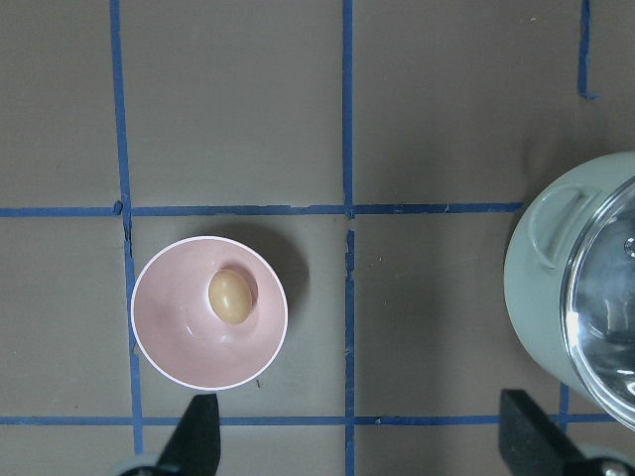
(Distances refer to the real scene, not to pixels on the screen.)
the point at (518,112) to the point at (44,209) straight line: 0.51 meters
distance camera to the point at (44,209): 0.49 meters
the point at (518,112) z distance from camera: 0.48 meters
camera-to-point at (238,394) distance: 0.51 meters
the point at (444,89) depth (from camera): 0.48 meters
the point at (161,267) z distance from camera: 0.45 meters
